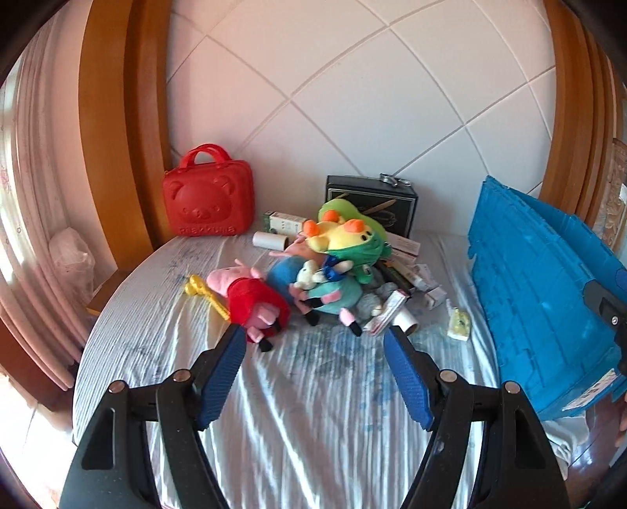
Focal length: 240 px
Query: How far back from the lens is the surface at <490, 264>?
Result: 43.4 cm.
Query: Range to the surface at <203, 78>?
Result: 56.5 cm.
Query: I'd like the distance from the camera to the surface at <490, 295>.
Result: 41.6 cm.
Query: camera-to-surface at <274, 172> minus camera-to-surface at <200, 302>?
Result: 25.0 cm.
